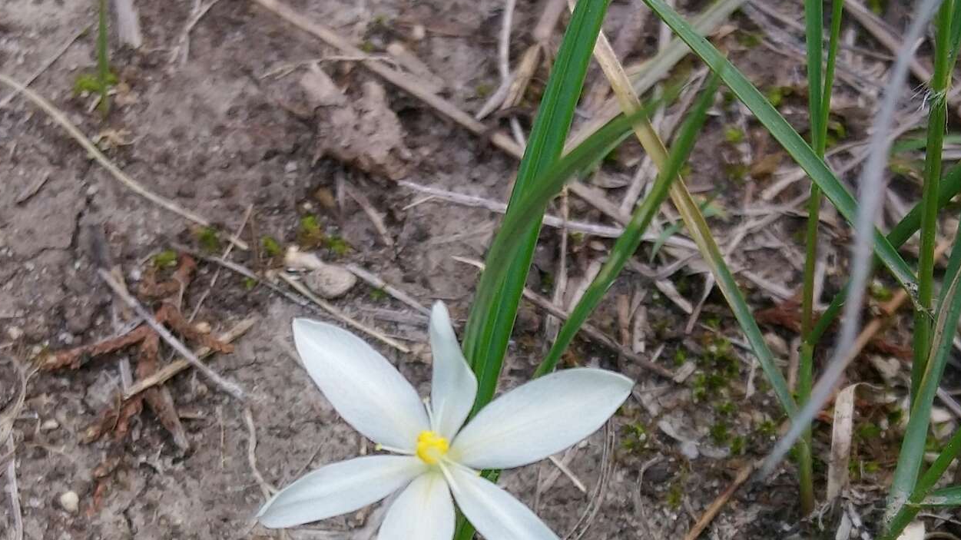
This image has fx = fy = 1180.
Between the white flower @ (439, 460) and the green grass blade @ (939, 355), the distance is 6.4 cm.
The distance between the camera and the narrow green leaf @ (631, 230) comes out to 11.1 cm.
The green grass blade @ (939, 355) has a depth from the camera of 14.0 cm.
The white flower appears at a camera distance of 12.1 cm.
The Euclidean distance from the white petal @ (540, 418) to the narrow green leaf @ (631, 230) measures 2.1 cm.
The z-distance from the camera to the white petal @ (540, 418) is 11.9 cm.
